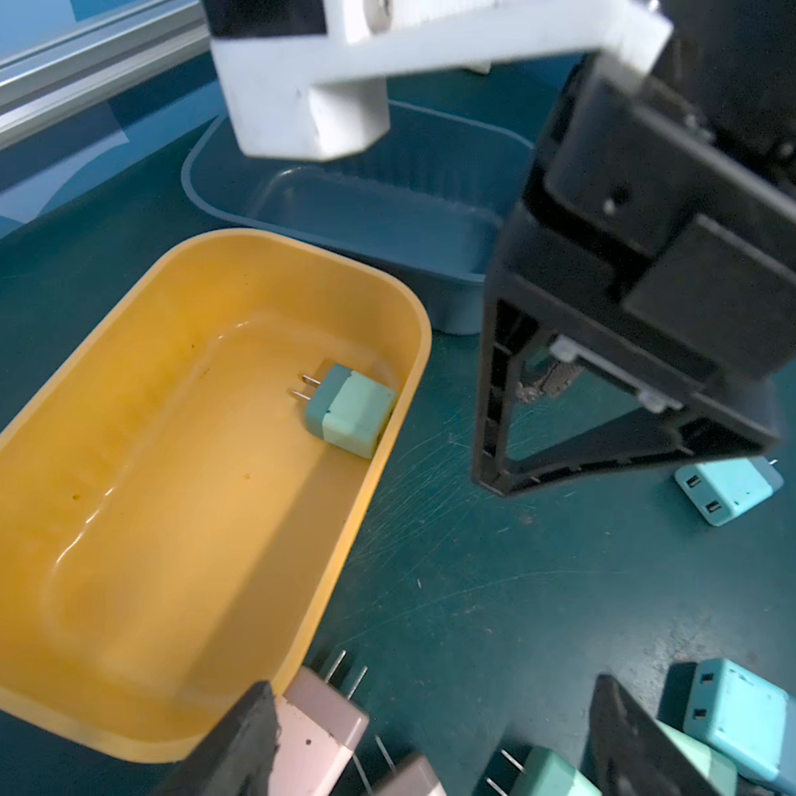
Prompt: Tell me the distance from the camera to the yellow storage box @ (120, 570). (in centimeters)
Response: ~22.5 centimetres.

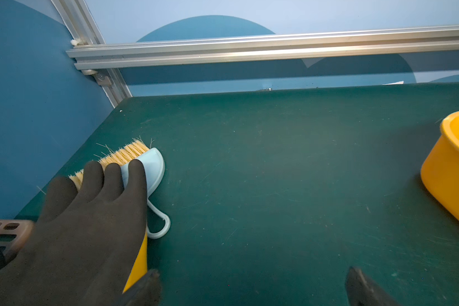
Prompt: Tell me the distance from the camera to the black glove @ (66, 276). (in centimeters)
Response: ~13.0 centimetres.

